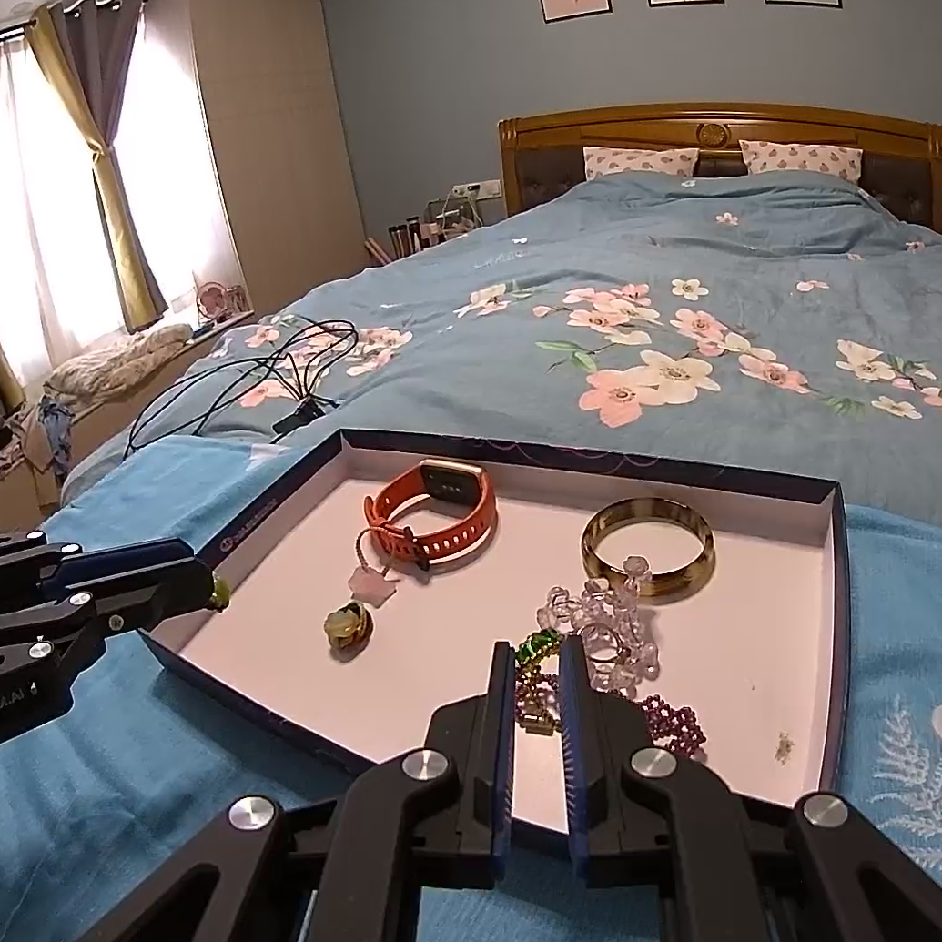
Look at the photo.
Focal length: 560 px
Query: If the camera had to face away from the tray near [754, 648], which way would it rotate, left or right? Format: JSON
Result: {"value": "left"}
Query: Which way should the gripper drift, right or left, to bump into the tray near [754, 648]? Format: JSON
Result: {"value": "right"}
